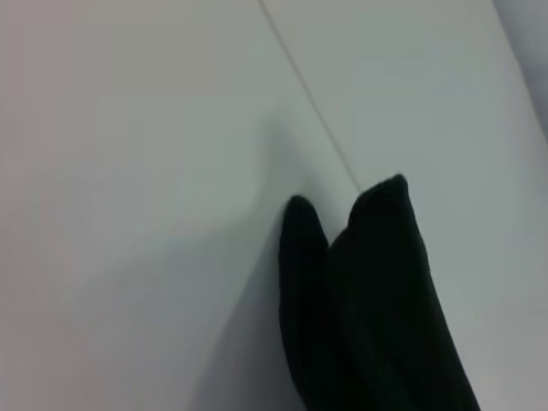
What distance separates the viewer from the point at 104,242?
198 millimetres

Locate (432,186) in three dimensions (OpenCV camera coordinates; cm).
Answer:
(10.7, -1.3, 45.2)

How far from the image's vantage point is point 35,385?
165 mm

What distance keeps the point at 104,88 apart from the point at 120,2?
0.039 m

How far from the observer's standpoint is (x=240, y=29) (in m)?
0.305

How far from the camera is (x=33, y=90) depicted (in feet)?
0.636

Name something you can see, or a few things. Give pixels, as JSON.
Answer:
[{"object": "shirt", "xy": [375, 330]}]

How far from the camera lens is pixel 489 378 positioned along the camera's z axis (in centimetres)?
43.1

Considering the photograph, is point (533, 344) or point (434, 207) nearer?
point (434, 207)

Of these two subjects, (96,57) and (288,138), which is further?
(288,138)

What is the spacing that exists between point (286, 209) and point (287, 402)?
0.082 m

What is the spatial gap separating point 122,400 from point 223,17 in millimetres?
175

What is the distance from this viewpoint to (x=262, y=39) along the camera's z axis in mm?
319

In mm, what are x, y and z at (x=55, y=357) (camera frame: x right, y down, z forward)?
(-56, 39, 172)

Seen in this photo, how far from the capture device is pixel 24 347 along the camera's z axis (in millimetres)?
166

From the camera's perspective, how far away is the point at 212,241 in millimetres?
241

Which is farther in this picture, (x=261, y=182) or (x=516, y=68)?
(x=516, y=68)

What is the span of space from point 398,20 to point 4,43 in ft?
1.187
